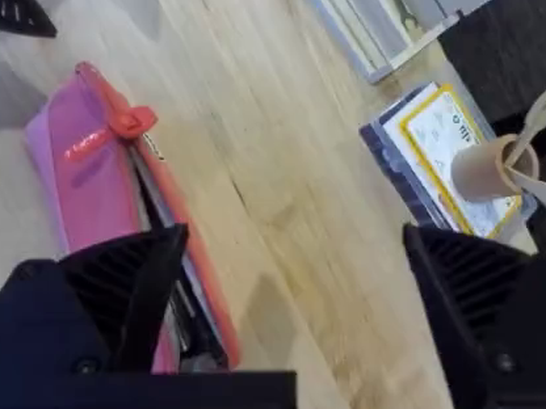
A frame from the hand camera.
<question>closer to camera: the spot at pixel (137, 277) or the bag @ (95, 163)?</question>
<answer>The spot at pixel (137, 277)</answer>
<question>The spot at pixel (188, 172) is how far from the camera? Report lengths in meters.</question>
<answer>0.408 m</answer>
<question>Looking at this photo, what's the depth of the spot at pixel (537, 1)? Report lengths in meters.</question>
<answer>2.168 m</answer>
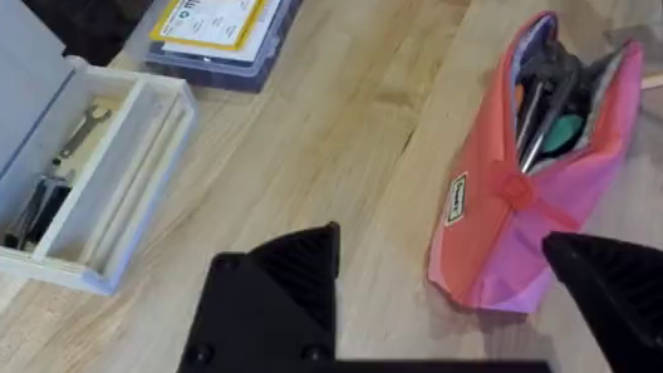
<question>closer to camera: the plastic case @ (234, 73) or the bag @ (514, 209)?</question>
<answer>The bag</answer>
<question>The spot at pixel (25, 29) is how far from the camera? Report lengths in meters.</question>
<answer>0.369 m</answer>
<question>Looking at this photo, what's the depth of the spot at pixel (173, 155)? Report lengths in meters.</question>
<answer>0.401 m</answer>
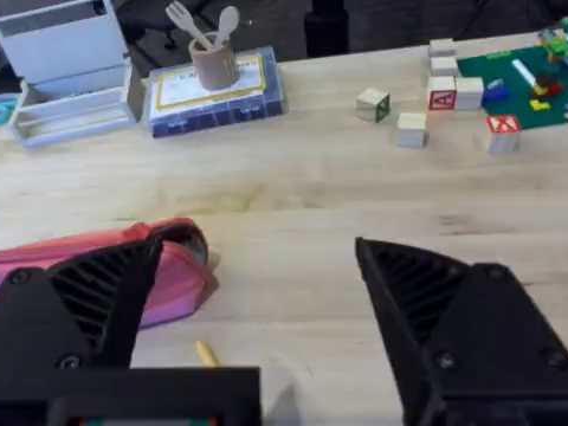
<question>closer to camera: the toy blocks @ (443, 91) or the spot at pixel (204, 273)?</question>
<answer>The spot at pixel (204, 273)</answer>
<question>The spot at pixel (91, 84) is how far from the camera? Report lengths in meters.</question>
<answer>0.688 m</answer>
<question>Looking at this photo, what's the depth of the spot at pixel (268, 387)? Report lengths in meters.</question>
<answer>0.368 m</answer>
